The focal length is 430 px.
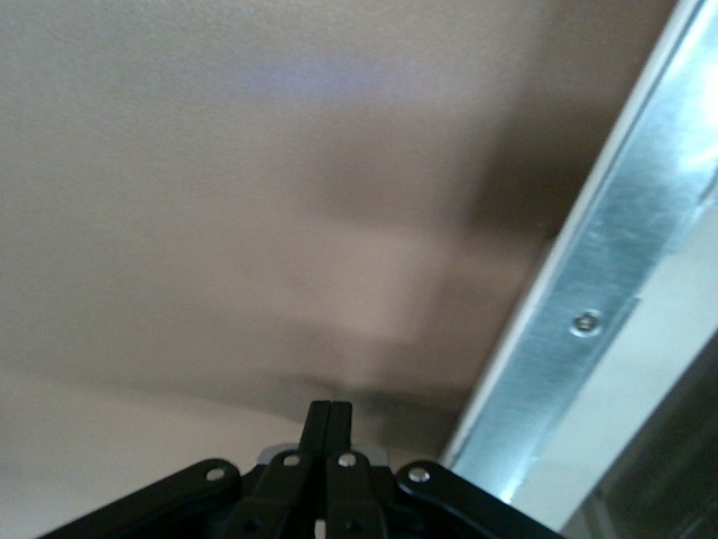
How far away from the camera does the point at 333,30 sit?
11.2cm

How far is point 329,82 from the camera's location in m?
0.12

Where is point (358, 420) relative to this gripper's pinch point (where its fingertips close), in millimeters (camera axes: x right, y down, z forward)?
(8, 4, 11)

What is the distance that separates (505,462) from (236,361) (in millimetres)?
98

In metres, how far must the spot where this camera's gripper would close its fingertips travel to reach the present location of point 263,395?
0.03

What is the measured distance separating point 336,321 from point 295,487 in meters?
0.06

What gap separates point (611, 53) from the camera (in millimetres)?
107

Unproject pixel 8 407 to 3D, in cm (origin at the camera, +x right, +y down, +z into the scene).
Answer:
(-15.2, 5.9, 18.3)

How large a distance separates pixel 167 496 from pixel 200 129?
96mm

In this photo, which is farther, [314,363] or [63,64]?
[314,363]

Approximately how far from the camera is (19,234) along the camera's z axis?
14.7 cm

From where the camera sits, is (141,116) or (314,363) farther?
(314,363)

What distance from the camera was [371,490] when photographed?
95 mm

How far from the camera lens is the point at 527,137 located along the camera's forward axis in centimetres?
11.7

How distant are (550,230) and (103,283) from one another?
0.492 feet

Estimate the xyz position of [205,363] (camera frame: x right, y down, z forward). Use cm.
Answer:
(-5.9, 3.5, 16.2)

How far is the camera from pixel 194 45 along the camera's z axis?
0.12m

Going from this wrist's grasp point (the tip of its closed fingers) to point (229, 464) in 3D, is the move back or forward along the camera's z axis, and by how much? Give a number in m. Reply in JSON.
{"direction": "back", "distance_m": 0.048}

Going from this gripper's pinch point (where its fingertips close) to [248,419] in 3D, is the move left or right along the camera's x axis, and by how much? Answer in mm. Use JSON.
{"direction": "left", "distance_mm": 36}

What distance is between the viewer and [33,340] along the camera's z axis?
16.6 cm

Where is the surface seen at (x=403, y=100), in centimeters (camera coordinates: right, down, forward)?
(1.1, -4.6, 11.7)

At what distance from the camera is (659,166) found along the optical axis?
0.09 meters

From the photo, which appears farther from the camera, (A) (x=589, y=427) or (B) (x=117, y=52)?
(A) (x=589, y=427)

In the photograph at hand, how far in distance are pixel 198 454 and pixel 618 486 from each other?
0.552 ft

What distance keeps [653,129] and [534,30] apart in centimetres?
4.1
